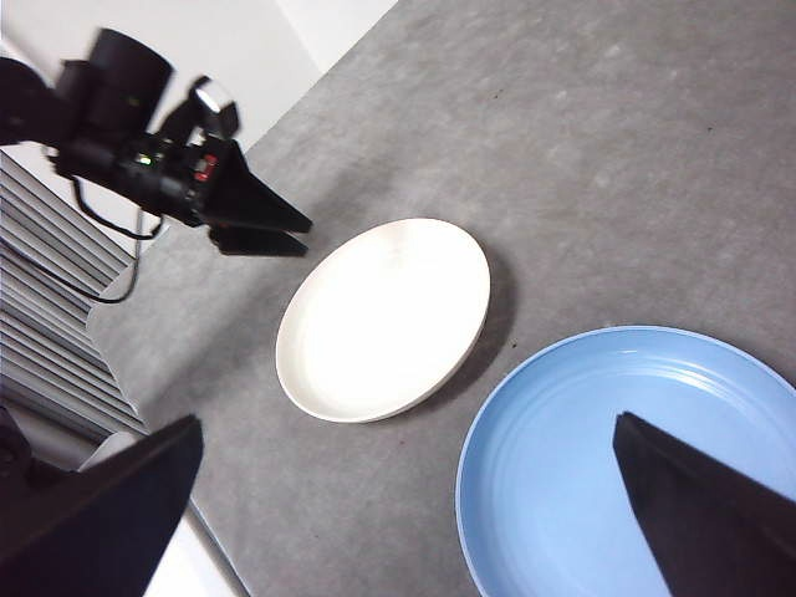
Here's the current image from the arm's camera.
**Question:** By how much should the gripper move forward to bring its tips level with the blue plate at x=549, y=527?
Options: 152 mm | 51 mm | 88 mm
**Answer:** 152 mm

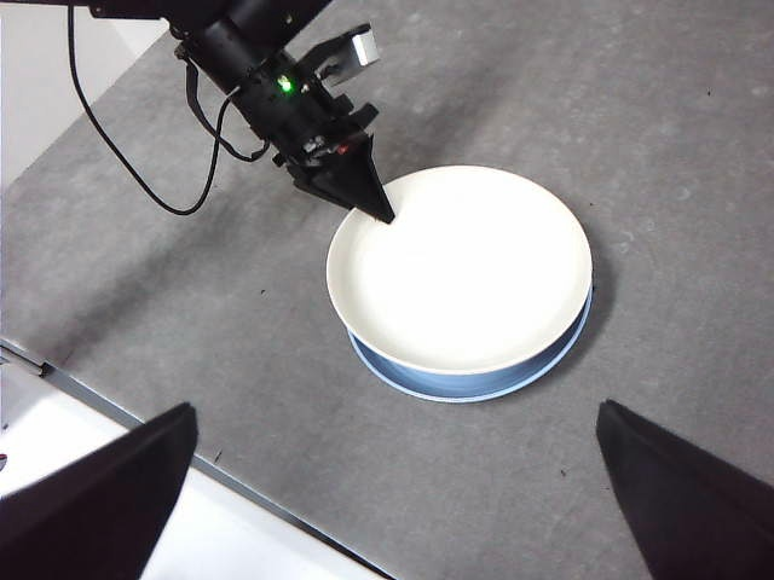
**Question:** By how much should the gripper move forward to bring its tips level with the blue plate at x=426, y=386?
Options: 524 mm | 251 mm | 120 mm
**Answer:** 251 mm

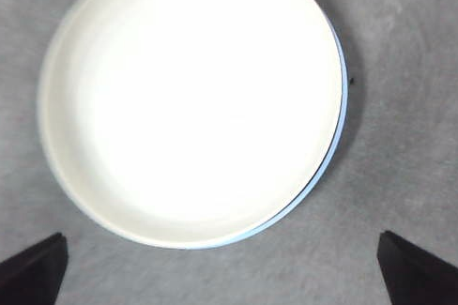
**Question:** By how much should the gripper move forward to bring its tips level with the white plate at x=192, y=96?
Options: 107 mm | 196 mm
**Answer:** 196 mm

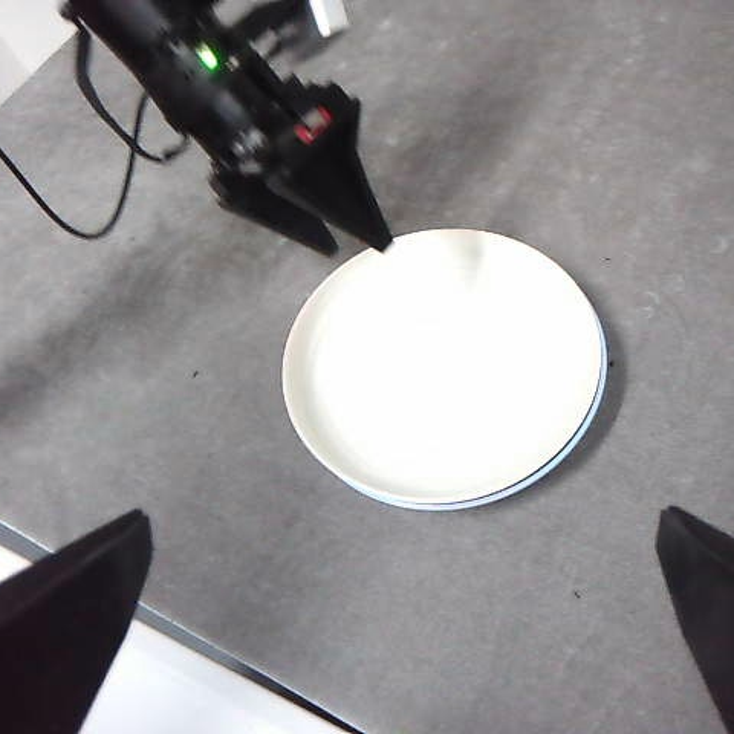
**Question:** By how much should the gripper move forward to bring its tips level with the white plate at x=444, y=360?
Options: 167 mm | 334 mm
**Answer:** 334 mm

